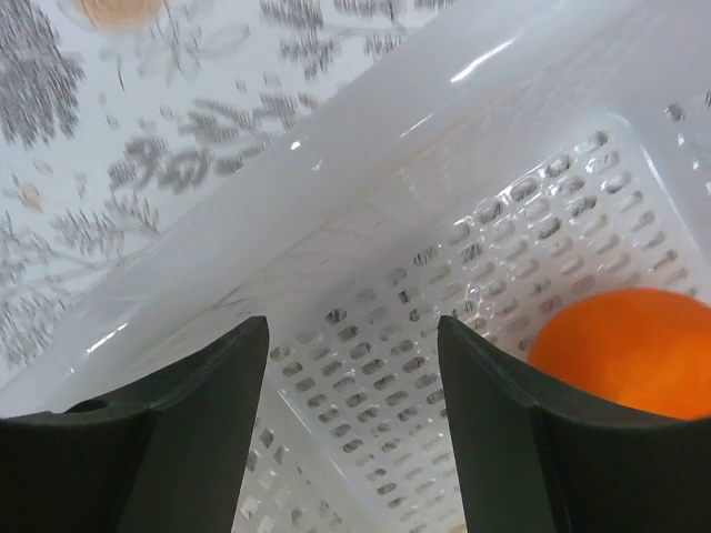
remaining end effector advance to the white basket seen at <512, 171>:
0.066 m.
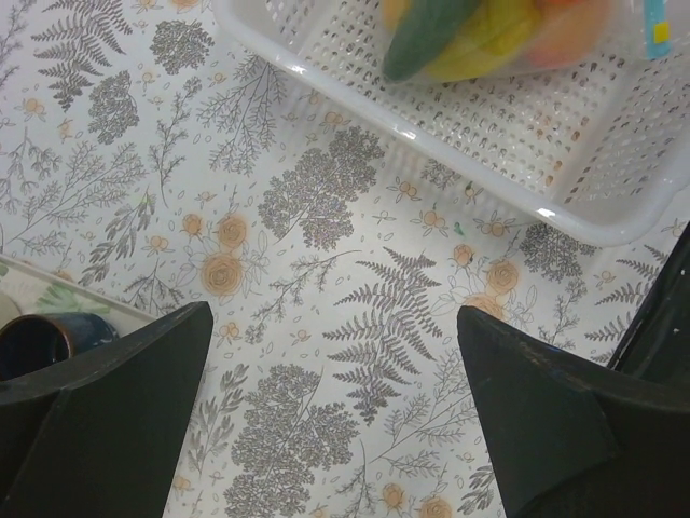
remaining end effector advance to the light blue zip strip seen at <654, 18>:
0.289 m.
